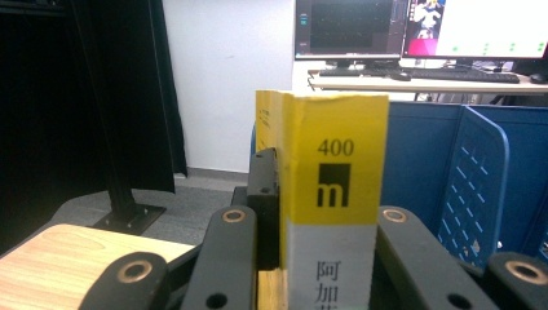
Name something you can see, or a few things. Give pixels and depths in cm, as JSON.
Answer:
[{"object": "blue perforated divider", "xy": [476, 187], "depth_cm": 20.5}]

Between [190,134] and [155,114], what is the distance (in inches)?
24.15

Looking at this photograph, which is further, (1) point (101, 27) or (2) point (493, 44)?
(2) point (493, 44)

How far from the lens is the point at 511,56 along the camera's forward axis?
1388 millimetres

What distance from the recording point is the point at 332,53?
162.6 cm

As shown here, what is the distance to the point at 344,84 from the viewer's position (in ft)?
4.583

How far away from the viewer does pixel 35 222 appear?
1265 mm

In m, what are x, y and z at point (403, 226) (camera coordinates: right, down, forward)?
(0.033, 0.018, 0.070)

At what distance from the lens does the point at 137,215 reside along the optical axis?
1635 mm

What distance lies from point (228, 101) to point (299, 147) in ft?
5.939

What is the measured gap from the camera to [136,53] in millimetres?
1273

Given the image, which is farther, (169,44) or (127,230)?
(169,44)

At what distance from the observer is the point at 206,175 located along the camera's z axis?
2.068 m

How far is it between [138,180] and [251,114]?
0.766 metres

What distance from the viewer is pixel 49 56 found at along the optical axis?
4.038ft

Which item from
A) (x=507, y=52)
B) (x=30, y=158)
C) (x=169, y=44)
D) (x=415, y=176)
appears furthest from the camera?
(x=169, y=44)

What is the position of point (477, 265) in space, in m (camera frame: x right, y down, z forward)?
(0.141, 0.077, 0.192)

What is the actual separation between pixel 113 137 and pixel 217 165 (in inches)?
29.42
